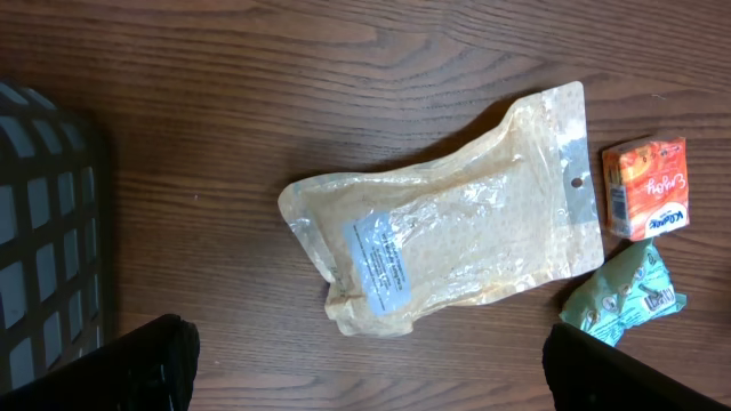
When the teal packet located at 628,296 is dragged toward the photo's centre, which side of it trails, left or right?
right
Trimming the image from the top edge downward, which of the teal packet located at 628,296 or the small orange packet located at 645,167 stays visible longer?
the teal packet
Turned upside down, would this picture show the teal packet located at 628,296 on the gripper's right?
no
